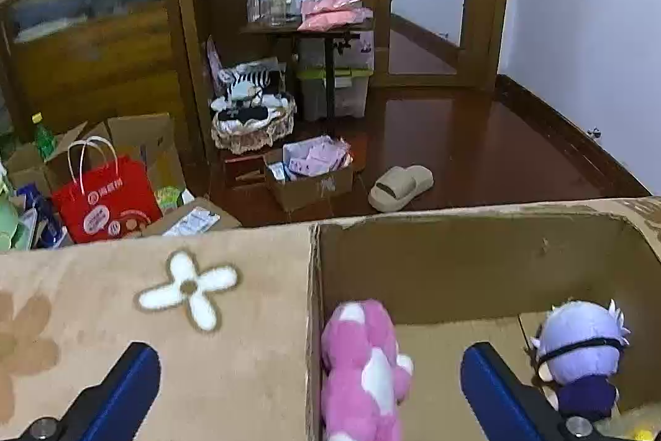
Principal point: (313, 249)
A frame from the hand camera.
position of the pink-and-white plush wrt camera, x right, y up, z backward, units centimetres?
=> (3.1, -8.0, -20.6)
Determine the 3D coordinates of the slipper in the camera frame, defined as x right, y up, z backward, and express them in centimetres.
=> (25.4, 14.4, -106.0)
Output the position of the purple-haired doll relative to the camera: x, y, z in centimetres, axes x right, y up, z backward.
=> (18.7, -8.1, -20.8)
